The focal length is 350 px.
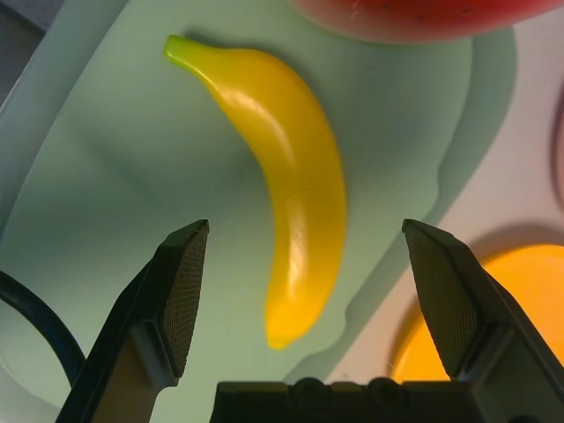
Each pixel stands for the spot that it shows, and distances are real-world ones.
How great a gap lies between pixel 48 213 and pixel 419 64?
0.662 ft

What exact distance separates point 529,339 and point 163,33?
0.552ft

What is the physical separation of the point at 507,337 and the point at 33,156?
0.607 ft

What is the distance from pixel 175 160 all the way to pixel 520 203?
215 millimetres

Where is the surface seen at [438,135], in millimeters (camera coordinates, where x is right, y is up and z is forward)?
(93, 44, 200)

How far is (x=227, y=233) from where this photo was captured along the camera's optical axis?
186 mm

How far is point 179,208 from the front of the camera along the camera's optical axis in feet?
0.579

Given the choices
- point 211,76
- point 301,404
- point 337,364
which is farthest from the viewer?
point 337,364

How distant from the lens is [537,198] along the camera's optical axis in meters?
0.226

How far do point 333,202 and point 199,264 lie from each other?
0.255ft

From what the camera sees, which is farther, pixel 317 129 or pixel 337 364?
pixel 337 364

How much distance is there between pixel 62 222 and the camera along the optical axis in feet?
0.539

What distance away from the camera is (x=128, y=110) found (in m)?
0.158

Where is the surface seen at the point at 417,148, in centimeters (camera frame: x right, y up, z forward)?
(8.0, 3.6, 19.9)

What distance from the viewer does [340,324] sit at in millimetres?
215

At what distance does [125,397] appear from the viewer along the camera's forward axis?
0.239ft

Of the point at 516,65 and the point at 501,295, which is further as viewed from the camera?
the point at 516,65

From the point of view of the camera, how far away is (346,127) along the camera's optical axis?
0.186 metres

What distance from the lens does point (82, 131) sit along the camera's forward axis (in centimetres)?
15.6

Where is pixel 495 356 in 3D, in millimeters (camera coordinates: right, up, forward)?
(50, -33, 78)

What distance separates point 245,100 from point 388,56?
85 millimetres

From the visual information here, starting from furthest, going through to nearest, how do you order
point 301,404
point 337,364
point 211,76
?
point 337,364 → point 211,76 → point 301,404
